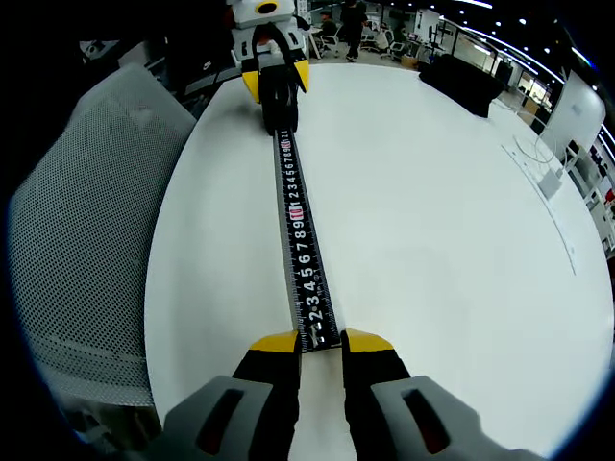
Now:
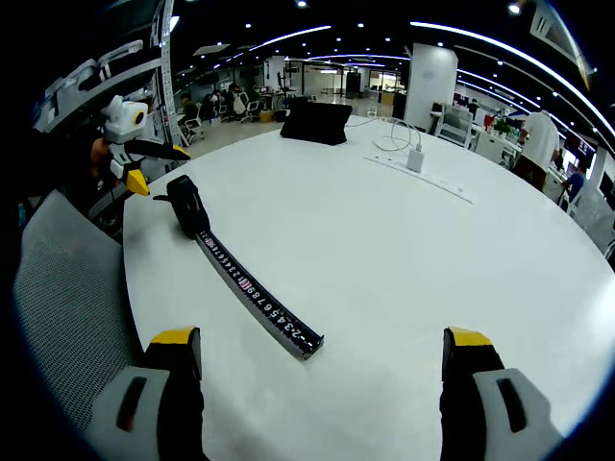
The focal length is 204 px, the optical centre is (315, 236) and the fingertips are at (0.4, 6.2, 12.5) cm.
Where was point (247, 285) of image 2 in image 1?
[298, 216]
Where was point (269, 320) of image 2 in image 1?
[295, 278]
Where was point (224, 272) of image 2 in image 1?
[281, 186]
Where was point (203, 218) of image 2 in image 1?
[291, 116]
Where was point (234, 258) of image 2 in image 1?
[302, 176]
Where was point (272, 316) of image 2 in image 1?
[302, 274]
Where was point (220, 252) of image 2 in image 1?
[291, 160]
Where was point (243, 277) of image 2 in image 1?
[299, 203]
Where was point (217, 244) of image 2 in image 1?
[293, 150]
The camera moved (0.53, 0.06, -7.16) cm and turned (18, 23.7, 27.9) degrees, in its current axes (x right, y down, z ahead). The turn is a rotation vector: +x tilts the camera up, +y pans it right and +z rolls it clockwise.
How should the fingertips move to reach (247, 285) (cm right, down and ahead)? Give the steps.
Same point in image 1: (298, 216)
Lens distortion: too large to triangulate
Depth ≈ 20.7 cm
Right of the camera ≈ -7.3 cm
Down from the camera ≈ 5.3 cm
Offset = (right, down, depth) - fingertips = (-7.3, 5.3, 20.7) - (0.4, 6.2, 12.5) = (-7.7, -0.9, 8.2) cm
Between the fingers? no
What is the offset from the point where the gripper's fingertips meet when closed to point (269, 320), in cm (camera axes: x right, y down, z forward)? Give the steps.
Same point in image 1: (295, 278)
Lens distortion: too large to triangulate
Depth ≈ 17.5 cm
Right of the camera ≈ -4.2 cm
Down from the camera ≈ 7.8 cm
Offset = (right, down, depth) - fingertips = (-4.2, 7.8, 17.5) - (0.4, 6.2, 12.5) = (-4.6, 1.6, 5.0) cm
Between the fingers? no
